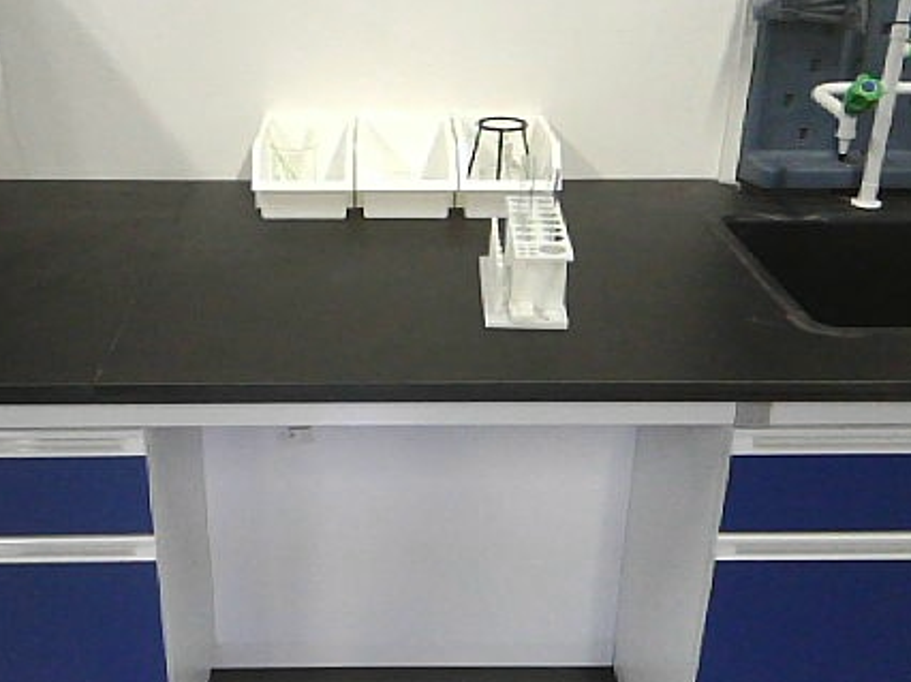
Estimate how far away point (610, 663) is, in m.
1.768
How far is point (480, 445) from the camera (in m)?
1.591
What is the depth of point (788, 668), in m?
1.338
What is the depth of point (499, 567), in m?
1.684
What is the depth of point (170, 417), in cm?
117.8
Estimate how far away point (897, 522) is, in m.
1.235
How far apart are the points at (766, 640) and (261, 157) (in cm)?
101.9
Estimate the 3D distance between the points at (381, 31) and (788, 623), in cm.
107.1
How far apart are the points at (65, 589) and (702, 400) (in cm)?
79.0
